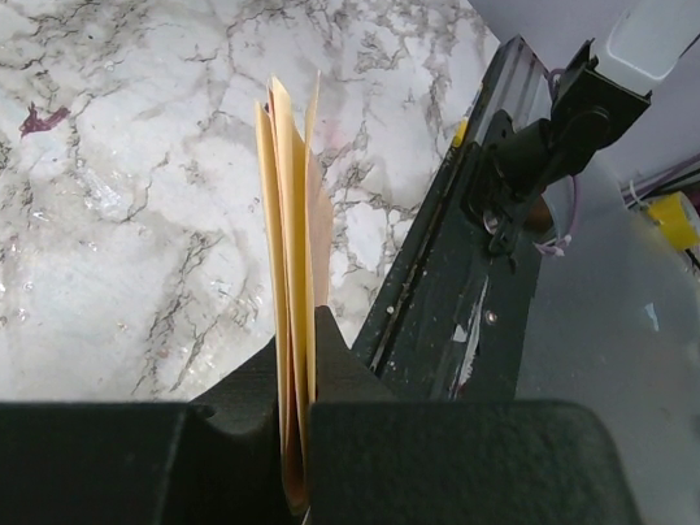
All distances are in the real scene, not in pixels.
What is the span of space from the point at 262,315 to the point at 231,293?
0.022 m

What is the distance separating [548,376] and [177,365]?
1.118 ft

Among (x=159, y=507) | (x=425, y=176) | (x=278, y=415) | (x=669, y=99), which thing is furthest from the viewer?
(x=669, y=99)

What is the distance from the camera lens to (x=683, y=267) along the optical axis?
33.96 inches

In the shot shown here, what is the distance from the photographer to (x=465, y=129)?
528 mm

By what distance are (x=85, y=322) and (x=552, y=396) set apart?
0.382 metres

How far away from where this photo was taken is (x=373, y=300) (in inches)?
13.69

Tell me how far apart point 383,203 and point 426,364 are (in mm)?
125

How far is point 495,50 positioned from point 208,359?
59.4 cm

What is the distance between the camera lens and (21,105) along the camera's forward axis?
0.774 feet

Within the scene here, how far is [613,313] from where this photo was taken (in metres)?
0.600

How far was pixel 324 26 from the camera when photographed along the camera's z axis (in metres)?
0.428

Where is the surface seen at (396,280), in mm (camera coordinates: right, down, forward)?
(34, 13, 375)

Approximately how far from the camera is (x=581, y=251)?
1.980ft

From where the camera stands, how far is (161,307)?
24.8 cm

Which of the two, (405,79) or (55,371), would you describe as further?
(405,79)

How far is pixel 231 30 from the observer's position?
35.1 cm

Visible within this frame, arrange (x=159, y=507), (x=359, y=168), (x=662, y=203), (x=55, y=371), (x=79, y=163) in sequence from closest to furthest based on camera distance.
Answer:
1. (x=159, y=507)
2. (x=55, y=371)
3. (x=79, y=163)
4. (x=359, y=168)
5. (x=662, y=203)

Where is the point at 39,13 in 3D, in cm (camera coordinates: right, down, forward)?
(-16.4, -13.1, 25.8)

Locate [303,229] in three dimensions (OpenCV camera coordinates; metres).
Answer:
(-0.008, -0.006, 0.085)

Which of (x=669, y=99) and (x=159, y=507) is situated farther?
(x=669, y=99)

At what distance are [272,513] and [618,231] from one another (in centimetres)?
76.2
